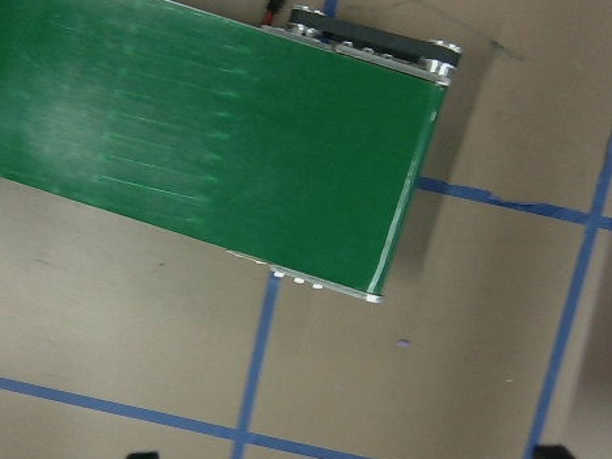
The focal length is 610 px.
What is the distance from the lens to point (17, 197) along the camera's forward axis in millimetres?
497

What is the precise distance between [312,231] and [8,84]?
234mm

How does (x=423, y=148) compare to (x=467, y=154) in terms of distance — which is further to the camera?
(x=467, y=154)

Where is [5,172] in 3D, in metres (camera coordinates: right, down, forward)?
(-0.212, -0.040, 0.425)

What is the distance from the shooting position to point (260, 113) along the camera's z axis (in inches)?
16.45

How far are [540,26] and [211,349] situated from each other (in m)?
0.371

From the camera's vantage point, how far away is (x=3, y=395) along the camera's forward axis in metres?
0.519

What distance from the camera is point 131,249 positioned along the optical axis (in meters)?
0.501

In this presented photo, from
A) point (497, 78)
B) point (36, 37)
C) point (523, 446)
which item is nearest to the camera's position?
point (36, 37)

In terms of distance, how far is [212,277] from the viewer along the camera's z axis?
50.3 cm

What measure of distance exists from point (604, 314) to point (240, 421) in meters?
0.317

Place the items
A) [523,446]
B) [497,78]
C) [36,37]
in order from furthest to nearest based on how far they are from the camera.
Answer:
[523,446], [497,78], [36,37]

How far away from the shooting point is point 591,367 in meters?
0.505

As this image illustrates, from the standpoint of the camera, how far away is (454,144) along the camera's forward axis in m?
0.486

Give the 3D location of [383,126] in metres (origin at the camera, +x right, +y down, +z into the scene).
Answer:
(0.053, -0.071, 0.416)

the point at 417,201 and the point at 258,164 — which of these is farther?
the point at 417,201

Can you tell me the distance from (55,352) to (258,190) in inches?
9.47

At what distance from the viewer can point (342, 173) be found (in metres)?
0.421

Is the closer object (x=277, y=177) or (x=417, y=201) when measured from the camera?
(x=277, y=177)

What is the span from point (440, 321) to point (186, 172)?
241 millimetres

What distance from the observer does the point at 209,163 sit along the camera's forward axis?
1.386 ft

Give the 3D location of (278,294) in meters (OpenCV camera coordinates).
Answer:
(-0.023, 0.054, 0.504)

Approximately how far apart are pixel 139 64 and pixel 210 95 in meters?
0.053
